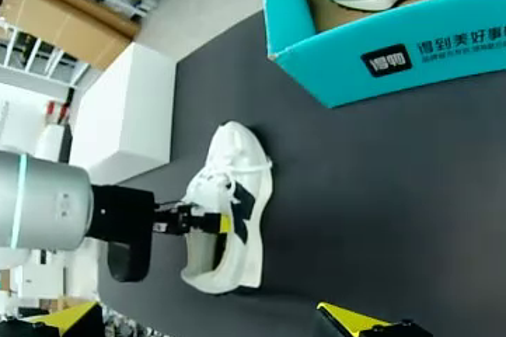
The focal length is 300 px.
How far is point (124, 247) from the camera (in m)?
0.340
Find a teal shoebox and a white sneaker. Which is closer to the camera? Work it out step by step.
Teal shoebox: pixel (440, 44), depth ≈ 22.0 cm
White sneaker: pixel (231, 187), depth ≈ 45.7 cm
Comparison: 22.0 < 45.7
Closer to the camera: teal shoebox
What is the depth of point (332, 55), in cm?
28.9
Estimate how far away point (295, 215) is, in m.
0.441
